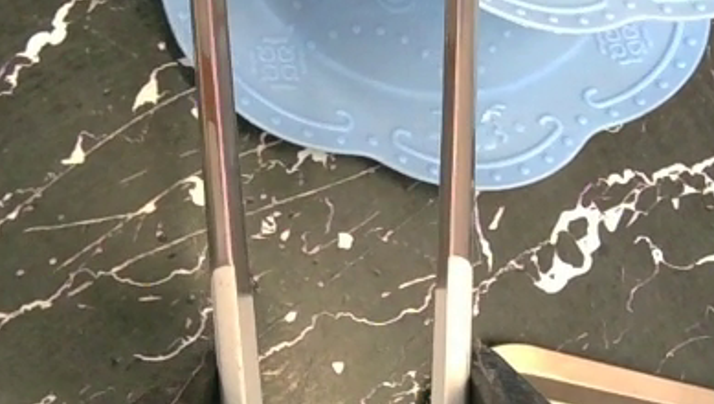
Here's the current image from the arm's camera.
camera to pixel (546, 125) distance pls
I'd estimate 321 mm.

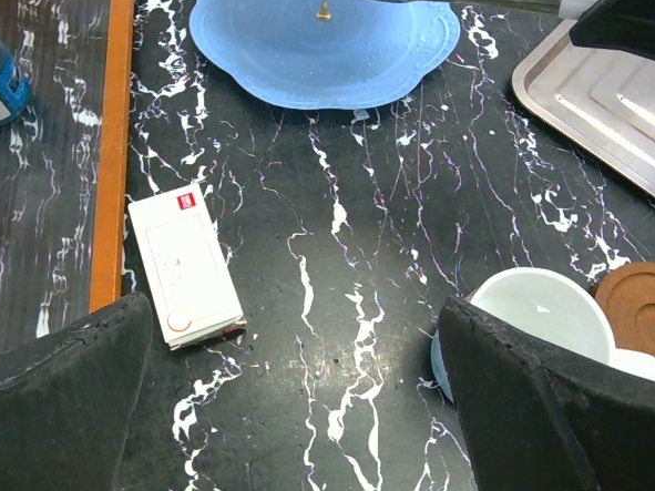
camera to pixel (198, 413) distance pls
I'd estimate 330 mm.

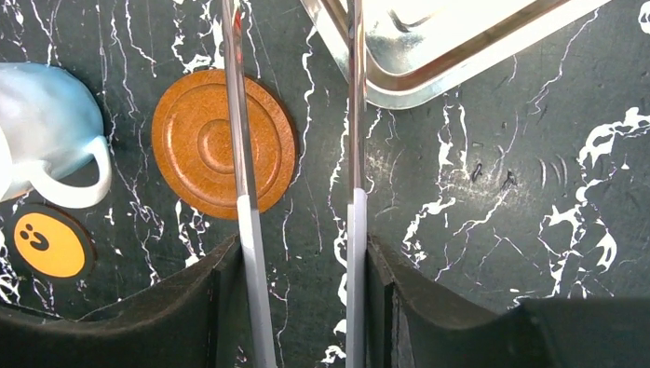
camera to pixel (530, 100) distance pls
I'd estimate 247 mm.

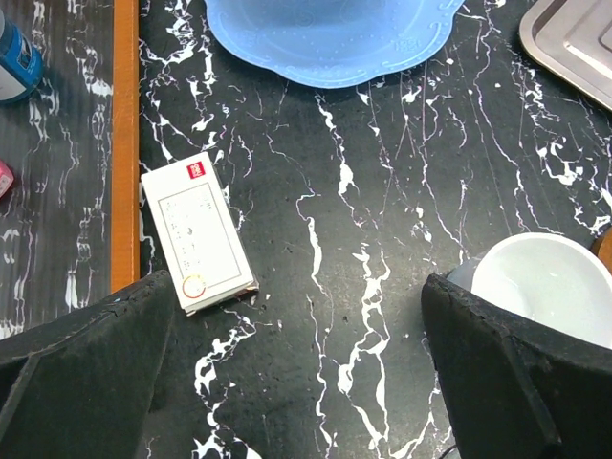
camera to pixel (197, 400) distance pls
I'd estimate 305 mm.

